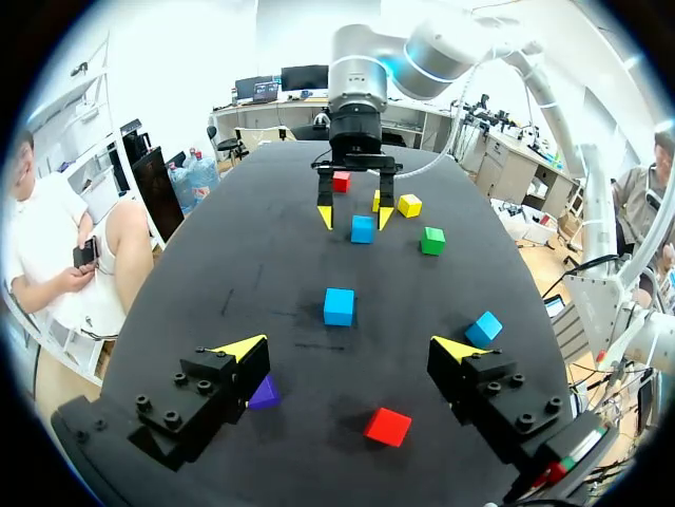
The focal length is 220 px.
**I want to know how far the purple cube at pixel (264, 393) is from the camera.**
The camera is 15.9 cm from the purple cube at pixel (264, 393).

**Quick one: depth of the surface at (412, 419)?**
Roughly 17.1 cm from the viewpoint.

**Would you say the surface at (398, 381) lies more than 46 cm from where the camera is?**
Nope.

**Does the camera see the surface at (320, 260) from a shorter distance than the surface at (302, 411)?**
Nope.

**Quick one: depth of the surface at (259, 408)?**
Roughly 16.9 cm from the viewpoint.

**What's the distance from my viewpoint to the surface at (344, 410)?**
17.9 cm.

